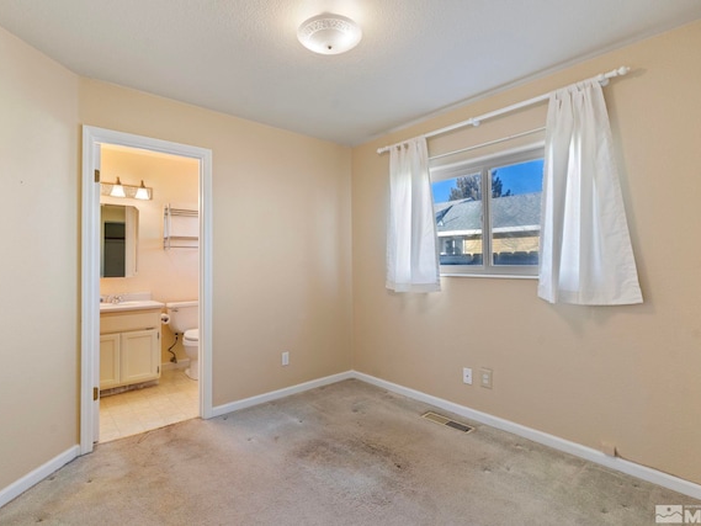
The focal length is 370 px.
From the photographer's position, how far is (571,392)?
2.33 m

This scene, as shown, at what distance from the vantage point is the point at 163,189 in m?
4.04

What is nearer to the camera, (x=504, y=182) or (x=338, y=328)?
(x=504, y=182)

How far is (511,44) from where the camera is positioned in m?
2.07

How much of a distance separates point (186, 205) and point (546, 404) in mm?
3939

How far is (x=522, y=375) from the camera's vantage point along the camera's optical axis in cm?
255

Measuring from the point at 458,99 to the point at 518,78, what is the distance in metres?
0.42

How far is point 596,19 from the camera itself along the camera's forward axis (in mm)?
1865

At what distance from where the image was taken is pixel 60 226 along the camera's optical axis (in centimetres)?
215

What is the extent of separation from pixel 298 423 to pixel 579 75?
2958mm

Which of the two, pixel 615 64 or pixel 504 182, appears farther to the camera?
pixel 504 182

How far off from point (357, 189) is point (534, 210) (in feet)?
5.72

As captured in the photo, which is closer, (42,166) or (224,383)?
(42,166)

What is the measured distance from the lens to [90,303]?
228 centimetres

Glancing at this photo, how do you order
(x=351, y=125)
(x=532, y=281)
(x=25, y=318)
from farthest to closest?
(x=351, y=125) → (x=532, y=281) → (x=25, y=318)

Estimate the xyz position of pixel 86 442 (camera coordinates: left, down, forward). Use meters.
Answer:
(1.65, 1.13, 2.24)

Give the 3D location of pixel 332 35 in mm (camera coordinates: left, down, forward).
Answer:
(94, -1130, 1823)

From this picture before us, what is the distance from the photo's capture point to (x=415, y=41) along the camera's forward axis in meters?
2.00

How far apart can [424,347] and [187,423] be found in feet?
6.42

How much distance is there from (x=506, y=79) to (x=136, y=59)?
90.9 inches

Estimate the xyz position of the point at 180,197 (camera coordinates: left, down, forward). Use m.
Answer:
(1.96, -0.75, 4.15)

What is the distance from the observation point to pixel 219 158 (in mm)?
2904

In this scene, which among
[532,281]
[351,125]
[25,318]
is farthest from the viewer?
[351,125]
